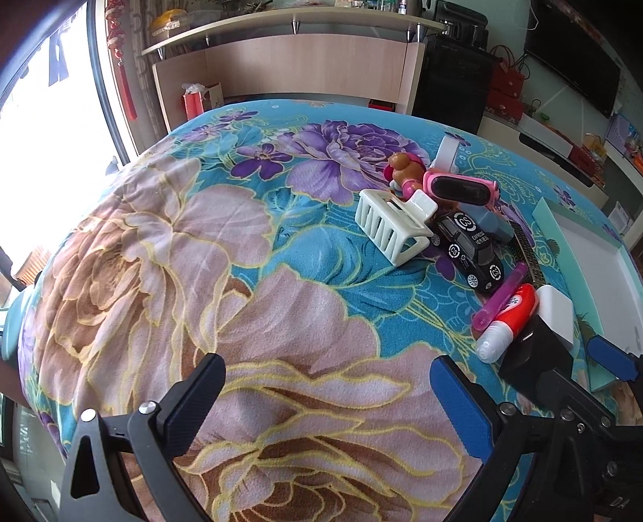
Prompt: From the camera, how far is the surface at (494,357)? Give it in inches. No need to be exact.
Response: 5 inches.

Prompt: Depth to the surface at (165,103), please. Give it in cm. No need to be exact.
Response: 83 centimetres.

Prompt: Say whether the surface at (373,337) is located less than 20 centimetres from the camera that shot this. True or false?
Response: True.

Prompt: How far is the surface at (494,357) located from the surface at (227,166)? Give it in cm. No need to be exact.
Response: 28 centimetres.

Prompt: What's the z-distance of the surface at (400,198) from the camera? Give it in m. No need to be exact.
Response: 0.20 metres.

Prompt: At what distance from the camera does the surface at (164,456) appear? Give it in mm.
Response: 43 millimetres.

